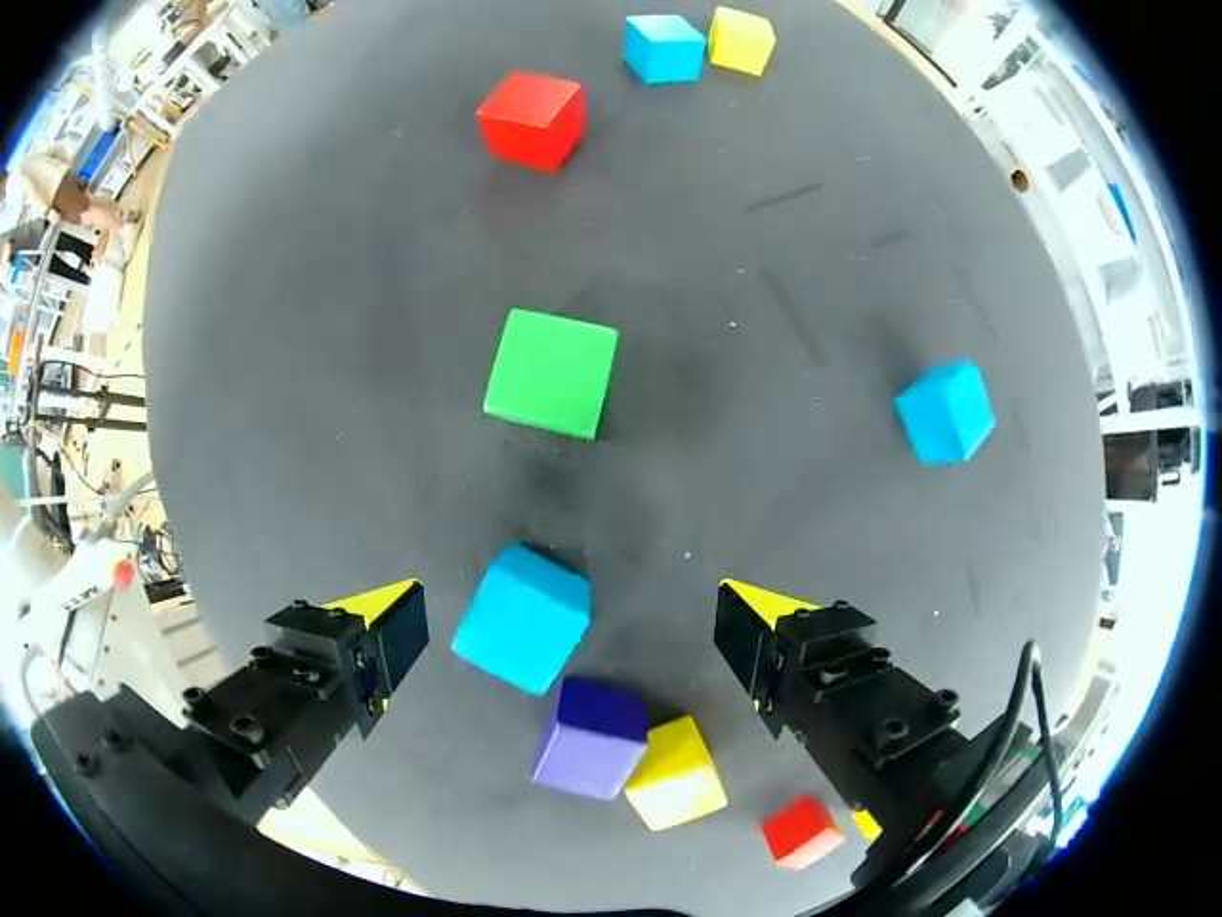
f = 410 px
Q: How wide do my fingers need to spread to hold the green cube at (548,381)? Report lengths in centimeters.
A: roughly 2.8 centimeters
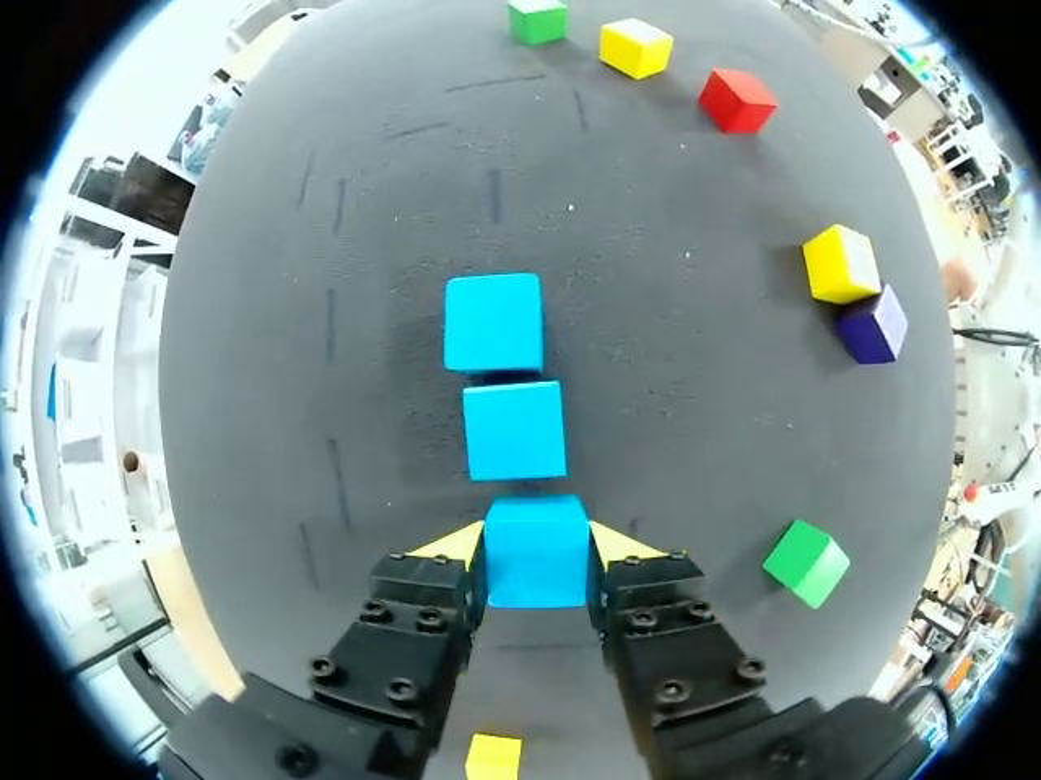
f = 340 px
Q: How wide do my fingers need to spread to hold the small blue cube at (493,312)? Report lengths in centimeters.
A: roughly 3.0 centimeters
